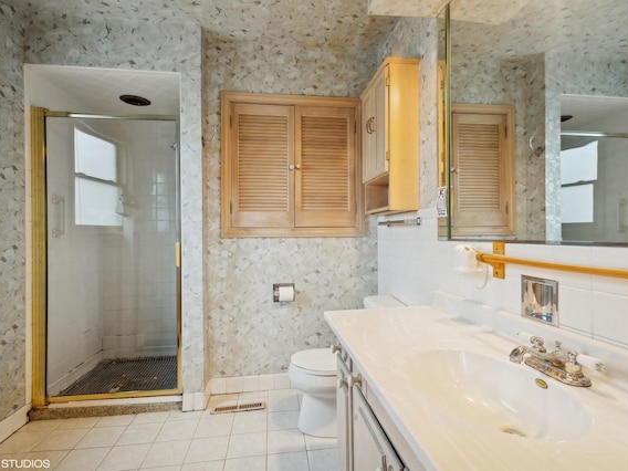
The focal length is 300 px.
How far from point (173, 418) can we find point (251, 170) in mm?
1754

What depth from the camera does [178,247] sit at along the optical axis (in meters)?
2.10

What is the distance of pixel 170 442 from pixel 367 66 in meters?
2.88

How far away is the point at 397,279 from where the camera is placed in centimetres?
202

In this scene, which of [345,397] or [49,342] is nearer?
[345,397]

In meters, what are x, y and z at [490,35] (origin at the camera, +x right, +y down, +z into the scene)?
(0.71, -0.80, 1.21)

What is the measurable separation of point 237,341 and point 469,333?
5.66 feet

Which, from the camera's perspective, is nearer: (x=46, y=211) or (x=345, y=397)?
(x=345, y=397)

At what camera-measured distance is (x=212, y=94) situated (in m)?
2.22

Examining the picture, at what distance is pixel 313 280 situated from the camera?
2369mm

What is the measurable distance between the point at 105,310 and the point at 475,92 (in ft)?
9.96

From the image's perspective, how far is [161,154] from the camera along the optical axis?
2500 mm

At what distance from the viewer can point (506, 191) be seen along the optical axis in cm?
113

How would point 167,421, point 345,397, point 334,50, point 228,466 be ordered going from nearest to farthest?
1. point 345,397
2. point 228,466
3. point 167,421
4. point 334,50

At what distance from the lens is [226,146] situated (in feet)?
7.27

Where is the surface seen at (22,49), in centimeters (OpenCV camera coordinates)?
(-187, -119, 194)

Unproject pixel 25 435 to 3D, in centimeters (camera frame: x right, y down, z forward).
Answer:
(-170, 118, 179)

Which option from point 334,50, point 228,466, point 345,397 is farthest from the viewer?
point 334,50

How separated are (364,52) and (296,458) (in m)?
2.74

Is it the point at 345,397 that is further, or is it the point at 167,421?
the point at 167,421

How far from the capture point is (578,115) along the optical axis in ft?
2.79

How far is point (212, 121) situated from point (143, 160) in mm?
807

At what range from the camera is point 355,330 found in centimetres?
109
